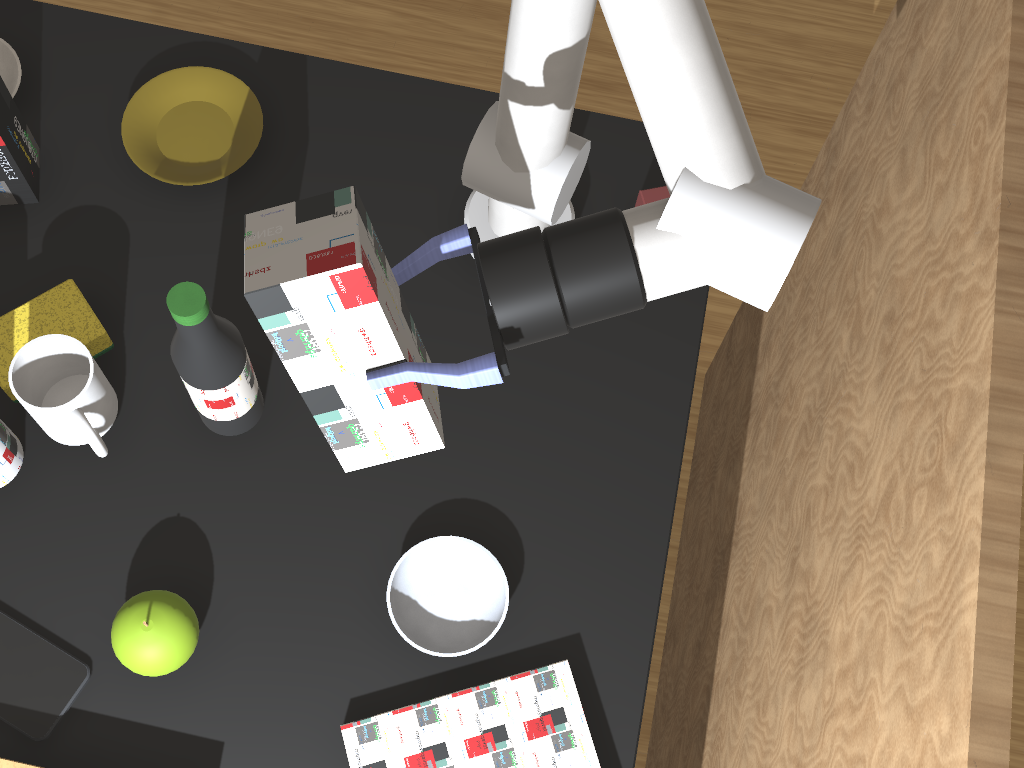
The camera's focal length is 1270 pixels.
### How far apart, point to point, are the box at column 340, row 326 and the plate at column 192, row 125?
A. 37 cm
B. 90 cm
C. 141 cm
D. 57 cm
D

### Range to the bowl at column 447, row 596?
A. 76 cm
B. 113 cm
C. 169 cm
B

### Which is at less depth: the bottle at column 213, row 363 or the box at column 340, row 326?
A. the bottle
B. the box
B

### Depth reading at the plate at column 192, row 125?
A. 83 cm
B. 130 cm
B

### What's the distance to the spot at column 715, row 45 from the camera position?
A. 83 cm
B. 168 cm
A

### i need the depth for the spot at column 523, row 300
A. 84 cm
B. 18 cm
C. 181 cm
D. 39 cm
A

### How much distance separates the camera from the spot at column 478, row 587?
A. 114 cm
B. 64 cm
A

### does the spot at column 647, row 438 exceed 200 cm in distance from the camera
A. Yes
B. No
B

